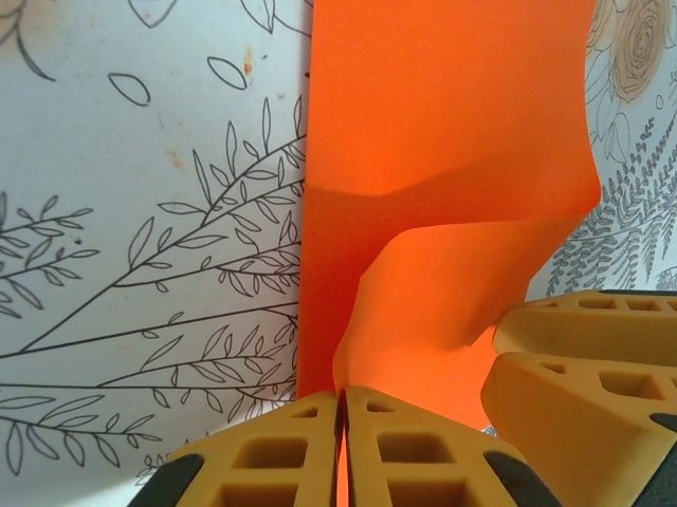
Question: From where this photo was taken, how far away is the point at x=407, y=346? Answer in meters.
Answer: 0.116 meters

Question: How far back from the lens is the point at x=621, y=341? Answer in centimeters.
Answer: 11.9 centimeters

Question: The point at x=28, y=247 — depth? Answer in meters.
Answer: 0.061 meters

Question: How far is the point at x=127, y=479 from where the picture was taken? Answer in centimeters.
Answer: 8.3 centimeters

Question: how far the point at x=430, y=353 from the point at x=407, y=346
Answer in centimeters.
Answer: 1.1 centimeters

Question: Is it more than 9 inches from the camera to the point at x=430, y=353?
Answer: no

